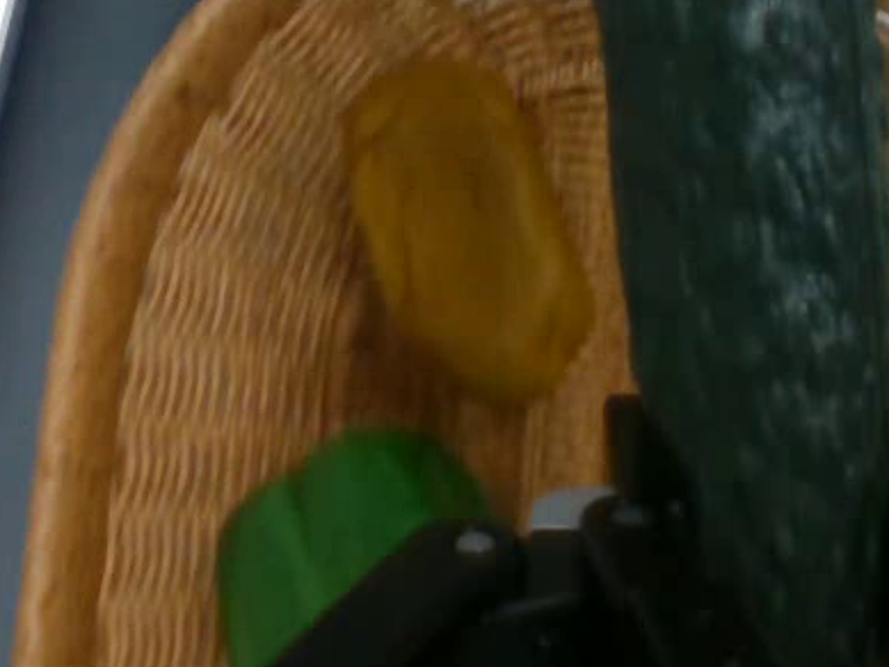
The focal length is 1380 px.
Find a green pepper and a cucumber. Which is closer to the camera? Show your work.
Green pepper: pixel (339, 547), depth ≈ 31.8 cm
Cucumber: pixel (739, 181), depth ≈ 13.7 cm
Comparison: 13.7 < 31.8
Closer: cucumber
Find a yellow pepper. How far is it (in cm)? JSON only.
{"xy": [467, 250], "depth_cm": 32.6}
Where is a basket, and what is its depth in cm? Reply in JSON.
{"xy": [145, 362], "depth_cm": 35.5}
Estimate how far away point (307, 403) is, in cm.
38.4
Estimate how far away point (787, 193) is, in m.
0.138
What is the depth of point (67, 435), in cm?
33.4
